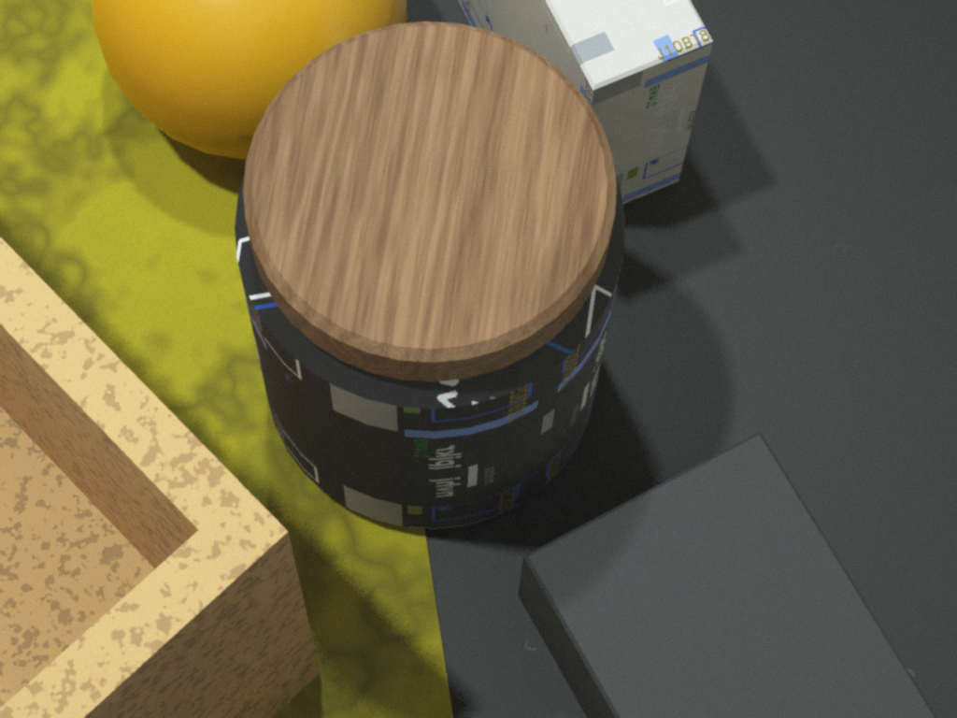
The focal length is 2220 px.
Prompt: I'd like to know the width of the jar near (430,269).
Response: The true width of the jar near (430,269) is 78 millimetres.

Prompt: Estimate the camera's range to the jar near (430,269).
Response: The range from the camera to the jar near (430,269) is 425 millimetres.

